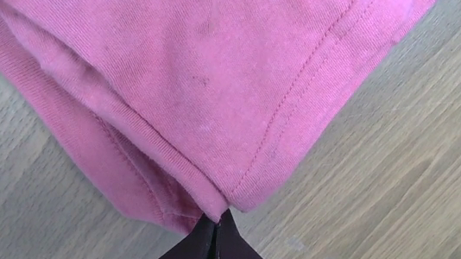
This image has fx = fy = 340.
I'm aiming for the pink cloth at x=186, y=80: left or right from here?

left

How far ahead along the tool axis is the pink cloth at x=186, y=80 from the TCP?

~0.03 meters

